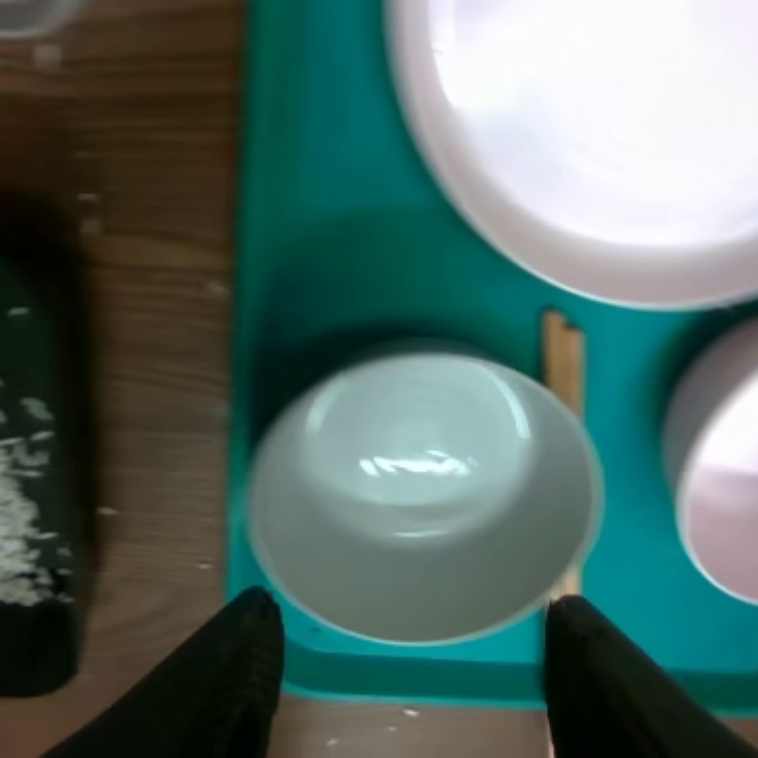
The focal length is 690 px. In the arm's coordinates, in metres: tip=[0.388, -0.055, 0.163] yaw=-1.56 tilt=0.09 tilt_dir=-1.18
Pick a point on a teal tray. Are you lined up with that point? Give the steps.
Teal tray: at (365, 266)
Where the gripper would land: (378, 285)
Offset right in the picture ≈ -0.005 m
Offset up in the picture ≈ 0.008 m
Picture right, in the arm's axes = (cos(yaw), sin(yaw)) = (cos(-1.56), sin(-1.56)) = (0.011, -1.000)
Picture up, in the arm's axes = (-sin(yaw), cos(yaw)) = (1.000, 0.011)
Move = offset right × picture right + offset up × picture up = -0.005 × (0.011, -1.000) + 0.008 × (1.000, 0.011) = (0.008, 0.005) m
Target = tip + move = (0.388, -0.055) + (0.008, 0.005) = (0.396, -0.050) m
Length of the move = √(0.008² + 0.005²) = 0.009 m
Lined up (within 0.02 m)? 0.009 < 0.02, so yes
